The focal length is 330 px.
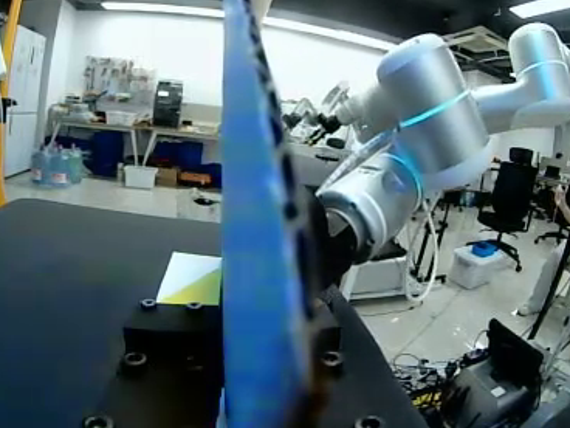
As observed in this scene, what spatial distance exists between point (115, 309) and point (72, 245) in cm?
20.2

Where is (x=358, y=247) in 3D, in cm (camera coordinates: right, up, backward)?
(7.7, -3.6, -33.8)

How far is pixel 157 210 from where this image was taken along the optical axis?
10.119 ft

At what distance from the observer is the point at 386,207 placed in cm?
35.0

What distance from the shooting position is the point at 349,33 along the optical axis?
14.885 feet

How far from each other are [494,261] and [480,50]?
356.9 cm

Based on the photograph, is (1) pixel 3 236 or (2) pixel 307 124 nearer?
(1) pixel 3 236

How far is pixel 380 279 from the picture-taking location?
1.889 meters

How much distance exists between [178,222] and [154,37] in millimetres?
4577

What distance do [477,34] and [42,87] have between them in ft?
19.652

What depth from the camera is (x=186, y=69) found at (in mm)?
4290

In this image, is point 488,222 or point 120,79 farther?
point 120,79

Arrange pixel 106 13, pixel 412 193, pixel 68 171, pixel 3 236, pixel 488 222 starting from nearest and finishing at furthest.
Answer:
pixel 412 193, pixel 3 236, pixel 488 222, pixel 68 171, pixel 106 13

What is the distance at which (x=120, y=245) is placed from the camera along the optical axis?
51.8 centimetres

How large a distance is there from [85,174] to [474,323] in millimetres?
4578

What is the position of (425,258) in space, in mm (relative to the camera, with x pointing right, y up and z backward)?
(1187, -409, -2587)

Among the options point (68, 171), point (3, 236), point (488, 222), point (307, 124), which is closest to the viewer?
point (3, 236)

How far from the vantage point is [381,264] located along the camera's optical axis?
1.852 m

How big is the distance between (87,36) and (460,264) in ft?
18.188

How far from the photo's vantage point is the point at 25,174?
10.434ft

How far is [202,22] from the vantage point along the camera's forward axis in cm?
416.9

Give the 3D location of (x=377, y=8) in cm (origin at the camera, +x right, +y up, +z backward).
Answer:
(159.7, 312.9, -430.6)

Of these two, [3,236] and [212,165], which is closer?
[3,236]
